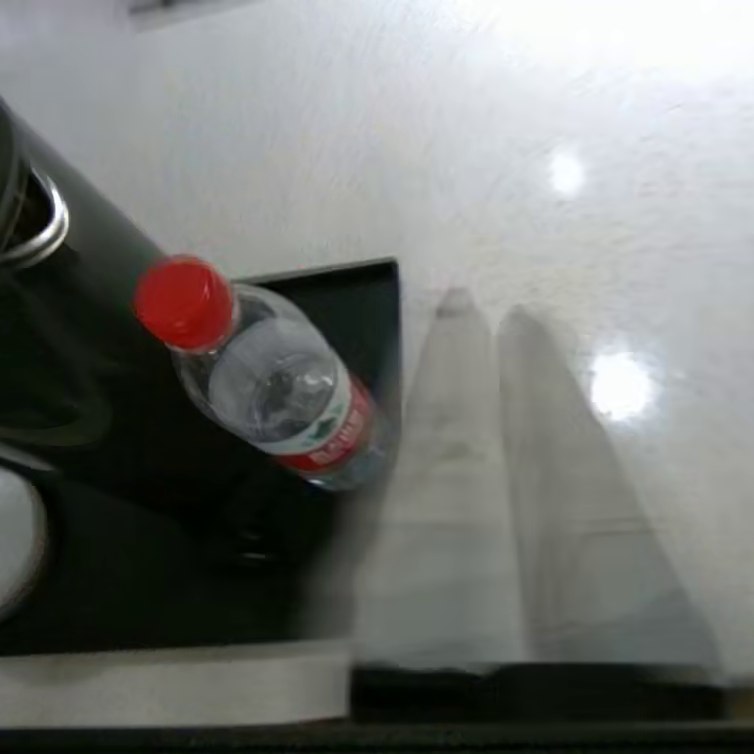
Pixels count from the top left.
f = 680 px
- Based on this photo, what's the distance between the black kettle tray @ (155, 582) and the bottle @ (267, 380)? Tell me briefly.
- approx 21.3cm
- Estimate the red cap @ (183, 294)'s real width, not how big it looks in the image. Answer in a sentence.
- That'd be about 3.5cm.
